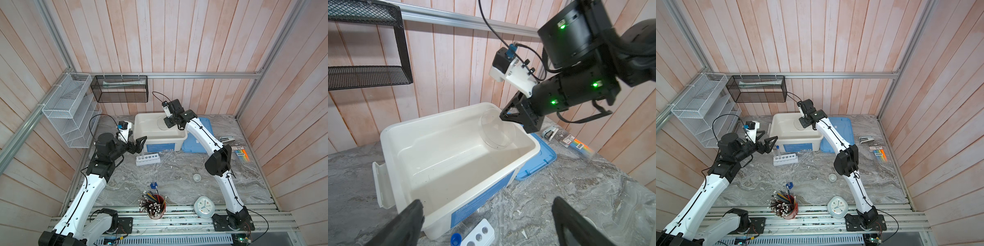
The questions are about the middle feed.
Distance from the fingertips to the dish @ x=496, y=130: 385 mm.
